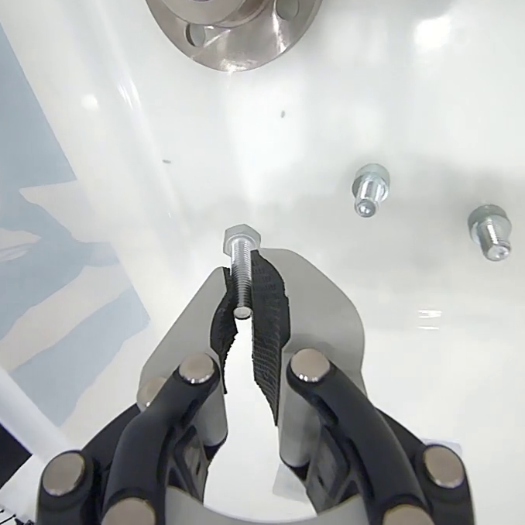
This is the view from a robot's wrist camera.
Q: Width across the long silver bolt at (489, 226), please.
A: It's about 1.4 cm across.
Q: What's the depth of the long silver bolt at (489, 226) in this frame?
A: Around 12.0 cm.
